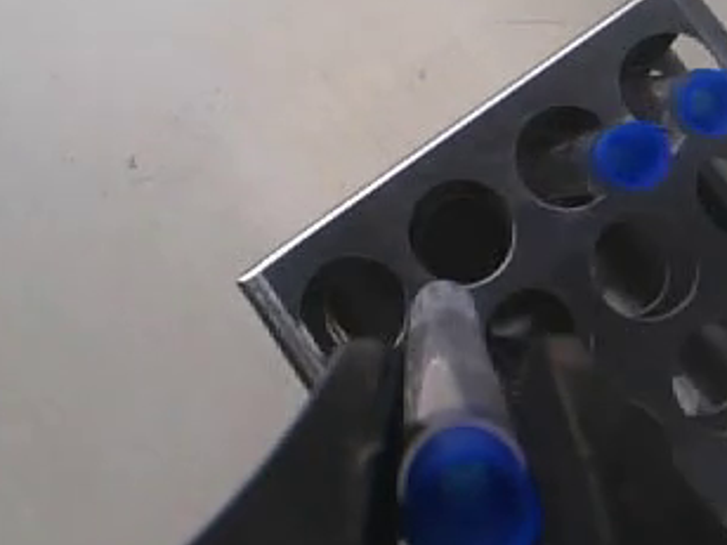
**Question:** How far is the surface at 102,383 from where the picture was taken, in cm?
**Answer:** Looks like 32.1 cm.

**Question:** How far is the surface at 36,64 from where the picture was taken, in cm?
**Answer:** Looks like 32.8 cm.

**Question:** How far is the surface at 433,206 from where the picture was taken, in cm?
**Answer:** Looks like 22.8 cm.

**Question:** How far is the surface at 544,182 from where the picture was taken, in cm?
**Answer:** Looks like 22.8 cm.

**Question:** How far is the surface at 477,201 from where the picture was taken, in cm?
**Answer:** Looks like 22.8 cm.

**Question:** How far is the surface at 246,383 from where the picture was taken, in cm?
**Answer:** Looks like 31.6 cm.

